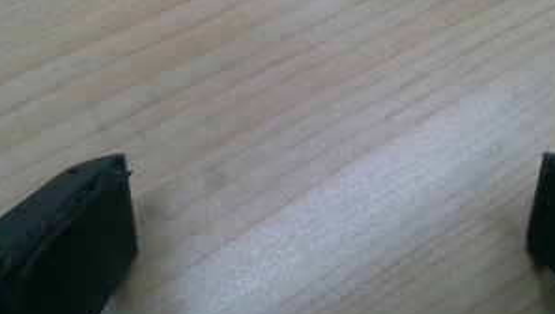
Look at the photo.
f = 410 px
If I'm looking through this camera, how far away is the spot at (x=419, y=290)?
The spot at (x=419, y=290) sits about 0.091 metres away.
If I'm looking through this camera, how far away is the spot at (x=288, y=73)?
The spot at (x=288, y=73) sits about 0.117 metres away.
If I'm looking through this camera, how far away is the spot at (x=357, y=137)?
The spot at (x=357, y=137) sits about 0.108 metres away.
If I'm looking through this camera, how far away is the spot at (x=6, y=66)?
The spot at (x=6, y=66) sits about 0.122 metres away.
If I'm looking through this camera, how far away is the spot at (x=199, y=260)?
The spot at (x=199, y=260) sits about 0.096 metres away.
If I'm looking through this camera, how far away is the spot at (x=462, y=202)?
The spot at (x=462, y=202) sits about 0.099 metres away.
